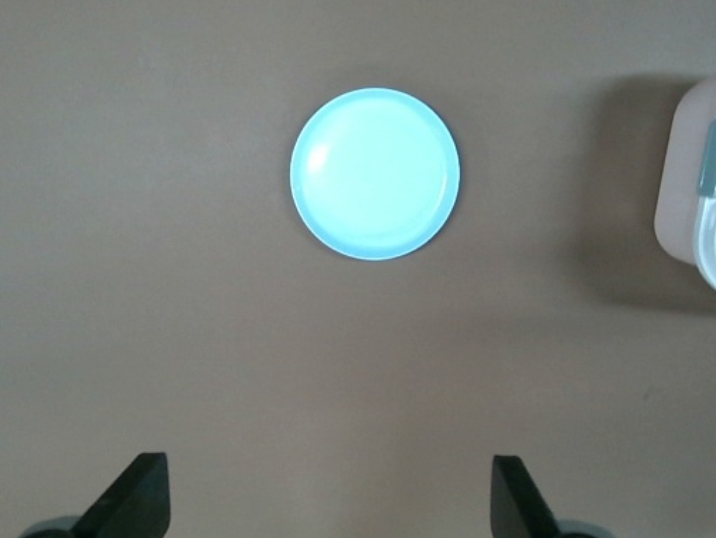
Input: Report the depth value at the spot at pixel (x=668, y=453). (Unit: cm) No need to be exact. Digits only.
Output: 65
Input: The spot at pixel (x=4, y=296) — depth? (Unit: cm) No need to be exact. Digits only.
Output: 66
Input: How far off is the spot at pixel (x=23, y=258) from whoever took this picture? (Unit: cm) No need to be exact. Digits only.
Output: 66
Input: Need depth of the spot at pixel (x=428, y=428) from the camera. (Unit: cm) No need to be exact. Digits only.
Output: 66
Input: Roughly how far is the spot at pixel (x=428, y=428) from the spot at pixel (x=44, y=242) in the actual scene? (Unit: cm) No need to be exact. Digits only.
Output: 51
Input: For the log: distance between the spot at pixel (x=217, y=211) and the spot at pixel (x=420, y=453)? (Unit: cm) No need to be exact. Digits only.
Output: 38
